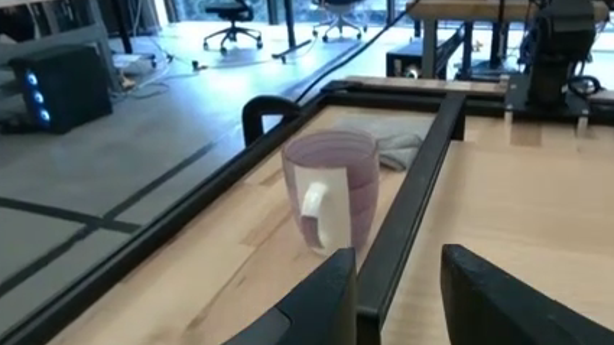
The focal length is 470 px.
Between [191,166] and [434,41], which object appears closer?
[434,41]

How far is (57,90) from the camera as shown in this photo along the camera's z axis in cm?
307.1

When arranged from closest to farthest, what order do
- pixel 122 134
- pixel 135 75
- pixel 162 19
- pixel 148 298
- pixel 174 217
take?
pixel 148 298 → pixel 174 217 → pixel 122 134 → pixel 135 75 → pixel 162 19

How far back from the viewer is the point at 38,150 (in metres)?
2.948

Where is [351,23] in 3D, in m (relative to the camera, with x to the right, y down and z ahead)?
(0.472, -1.534, 4.844)

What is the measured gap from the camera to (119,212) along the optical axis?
87.09 inches

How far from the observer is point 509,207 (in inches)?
8.89

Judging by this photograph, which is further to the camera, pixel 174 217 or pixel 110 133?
pixel 110 133

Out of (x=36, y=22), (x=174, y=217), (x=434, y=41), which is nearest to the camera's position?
(x=174, y=217)

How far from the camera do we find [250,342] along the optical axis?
6.3 cm

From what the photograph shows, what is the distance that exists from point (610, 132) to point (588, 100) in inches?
3.23

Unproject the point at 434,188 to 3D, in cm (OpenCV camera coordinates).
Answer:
(6.9, 0.9, 24.9)

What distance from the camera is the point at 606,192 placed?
23.0 centimetres

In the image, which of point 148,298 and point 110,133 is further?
point 110,133

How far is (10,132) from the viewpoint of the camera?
325.7 cm

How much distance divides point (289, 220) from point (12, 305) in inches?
63.46

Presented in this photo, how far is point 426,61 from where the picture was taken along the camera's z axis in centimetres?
212.8

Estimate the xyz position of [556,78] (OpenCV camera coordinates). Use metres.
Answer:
(0.379, -0.143, 0.678)

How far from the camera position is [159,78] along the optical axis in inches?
164.68

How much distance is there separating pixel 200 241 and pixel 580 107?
0.586 m

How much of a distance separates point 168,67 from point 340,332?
465.2cm

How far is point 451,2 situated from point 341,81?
1148 mm

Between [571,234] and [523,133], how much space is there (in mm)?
507
